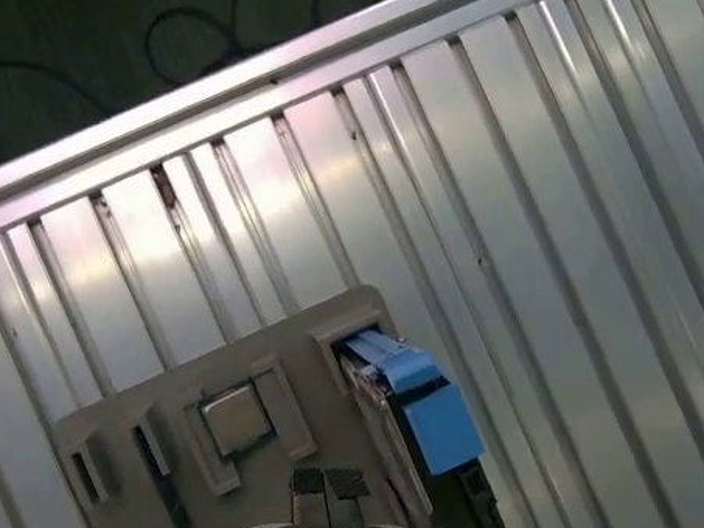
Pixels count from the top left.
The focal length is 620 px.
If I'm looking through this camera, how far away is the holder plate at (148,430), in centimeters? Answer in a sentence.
The estimated depth of the holder plate at (148,430) from the camera is 33.4 centimeters.
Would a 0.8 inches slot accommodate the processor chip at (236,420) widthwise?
no
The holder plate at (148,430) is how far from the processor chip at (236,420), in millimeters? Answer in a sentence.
Taking depth into account, the processor chip at (236,420) and the holder plate at (148,430) are 50 millimeters apart.
